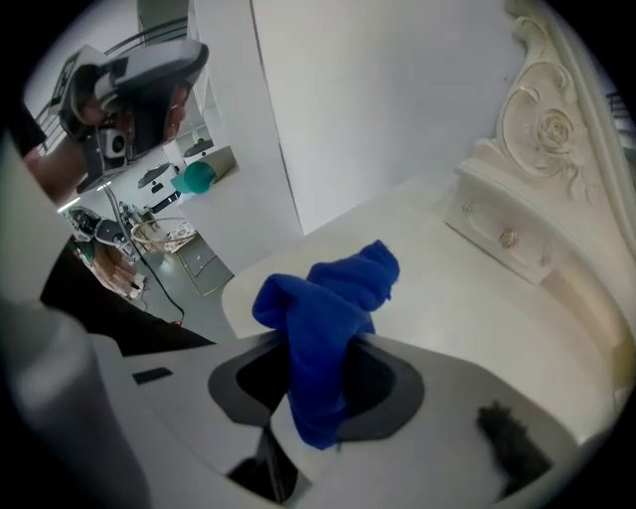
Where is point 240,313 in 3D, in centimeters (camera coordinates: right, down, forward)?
(-8.2, 6.0, 14.0)

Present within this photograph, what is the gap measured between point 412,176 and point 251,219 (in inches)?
32.65

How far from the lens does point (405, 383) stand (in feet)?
0.134

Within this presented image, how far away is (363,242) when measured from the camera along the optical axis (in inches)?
7.28

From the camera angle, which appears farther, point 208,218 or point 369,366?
point 208,218

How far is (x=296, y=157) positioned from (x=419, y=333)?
803 millimetres

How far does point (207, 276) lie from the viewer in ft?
4.125

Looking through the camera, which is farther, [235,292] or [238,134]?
[238,134]

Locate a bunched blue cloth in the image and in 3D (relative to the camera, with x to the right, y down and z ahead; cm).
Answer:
(328, 309), at (0.5, 3.1, 8.3)

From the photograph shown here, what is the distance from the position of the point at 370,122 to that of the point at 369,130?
0.022 m

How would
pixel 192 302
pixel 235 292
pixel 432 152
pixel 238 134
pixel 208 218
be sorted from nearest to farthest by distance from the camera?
pixel 235 292 → pixel 432 152 → pixel 238 134 → pixel 208 218 → pixel 192 302

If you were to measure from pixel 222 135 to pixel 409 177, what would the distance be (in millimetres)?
1365

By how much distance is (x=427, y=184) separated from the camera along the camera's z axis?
0.922ft

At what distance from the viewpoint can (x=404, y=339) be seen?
10.5 centimetres

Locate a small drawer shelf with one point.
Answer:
[507, 234]

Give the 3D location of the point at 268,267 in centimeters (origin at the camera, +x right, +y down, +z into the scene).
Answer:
(-6.2, 1.4, 17.7)

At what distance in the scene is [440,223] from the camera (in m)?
0.189

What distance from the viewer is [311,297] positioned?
8.5cm

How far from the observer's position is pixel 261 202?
824mm
